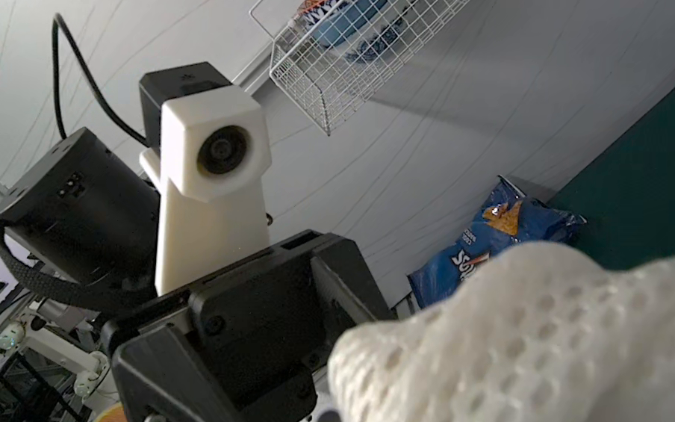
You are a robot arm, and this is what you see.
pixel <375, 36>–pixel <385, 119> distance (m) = 0.19
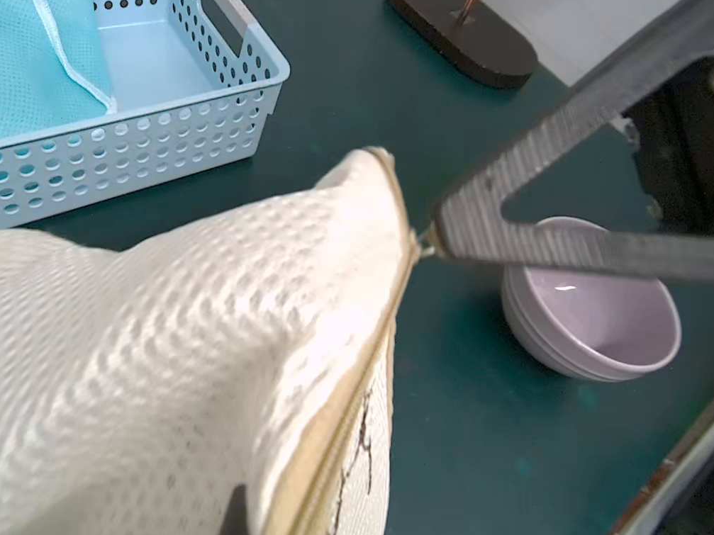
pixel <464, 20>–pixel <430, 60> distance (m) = 0.08
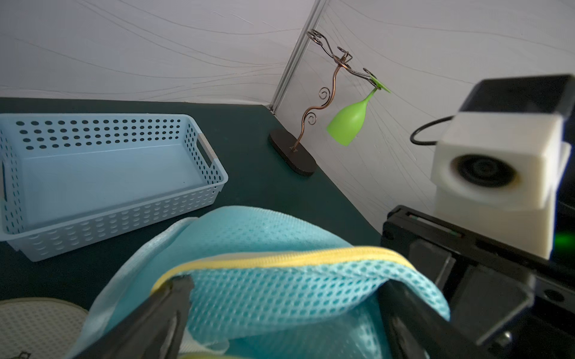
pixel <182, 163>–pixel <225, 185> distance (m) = 0.11
